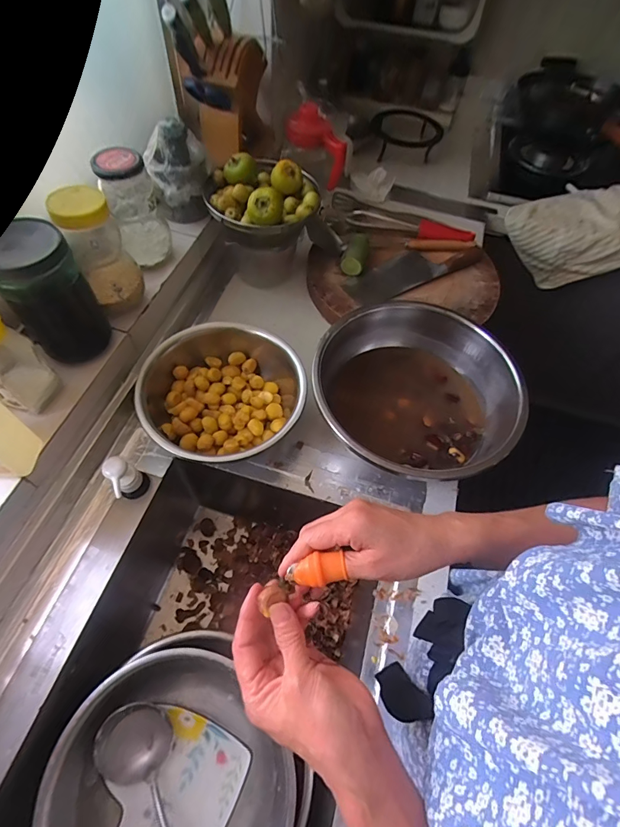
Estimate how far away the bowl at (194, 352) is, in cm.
63.0
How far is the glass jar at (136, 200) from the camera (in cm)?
62.0
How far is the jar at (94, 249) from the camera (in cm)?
56.0
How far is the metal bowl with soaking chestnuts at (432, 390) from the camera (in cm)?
62.6
